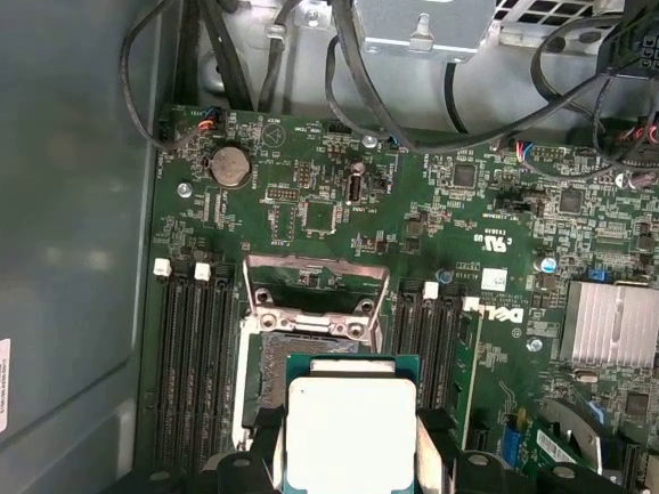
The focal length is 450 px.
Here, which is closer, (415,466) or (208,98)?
(415,466)

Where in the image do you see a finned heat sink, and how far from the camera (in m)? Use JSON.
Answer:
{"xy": [611, 321], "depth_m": 0.236}

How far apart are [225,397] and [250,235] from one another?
3.57 inches

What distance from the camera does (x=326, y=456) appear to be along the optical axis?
14.4 centimetres

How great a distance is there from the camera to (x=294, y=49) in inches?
9.96

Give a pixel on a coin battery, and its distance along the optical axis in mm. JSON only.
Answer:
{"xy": [230, 167], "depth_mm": 235}

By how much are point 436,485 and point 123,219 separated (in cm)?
17.7

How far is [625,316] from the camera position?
0.236 m

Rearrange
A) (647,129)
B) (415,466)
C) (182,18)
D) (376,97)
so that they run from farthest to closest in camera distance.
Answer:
1. (182,18)
2. (647,129)
3. (376,97)
4. (415,466)

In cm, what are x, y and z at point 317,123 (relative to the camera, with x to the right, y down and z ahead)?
(-0.6, -6.5, 24.1)

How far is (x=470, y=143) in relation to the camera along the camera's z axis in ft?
0.762

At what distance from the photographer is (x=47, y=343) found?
16.2 centimetres

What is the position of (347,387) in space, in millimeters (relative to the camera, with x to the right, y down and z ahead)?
(6, 45, 145)

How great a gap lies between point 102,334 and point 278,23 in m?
0.185

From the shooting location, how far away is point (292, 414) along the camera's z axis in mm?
143

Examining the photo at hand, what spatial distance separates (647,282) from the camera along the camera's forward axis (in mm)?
244

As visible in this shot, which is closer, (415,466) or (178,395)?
(415,466)

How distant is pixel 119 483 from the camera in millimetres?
96

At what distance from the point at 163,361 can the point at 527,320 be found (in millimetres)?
200
